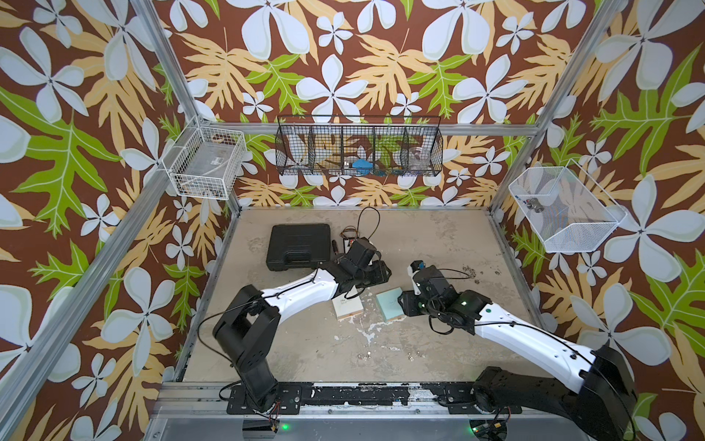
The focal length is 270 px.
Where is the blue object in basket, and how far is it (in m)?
(363, 166), 0.965 m
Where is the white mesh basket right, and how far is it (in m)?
(568, 211), 0.833 m
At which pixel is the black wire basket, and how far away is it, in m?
(317, 146), 1.007 m
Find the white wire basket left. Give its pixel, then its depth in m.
(204, 162), 0.861 m
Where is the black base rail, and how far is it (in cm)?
(459, 397), 76.0 cm
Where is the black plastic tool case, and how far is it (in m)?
(291, 245), 1.035 m
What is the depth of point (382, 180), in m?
1.167
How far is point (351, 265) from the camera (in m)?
0.683
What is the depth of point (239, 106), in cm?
89.7
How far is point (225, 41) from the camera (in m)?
0.764
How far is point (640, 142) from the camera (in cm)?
62.2
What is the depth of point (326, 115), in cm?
90.5
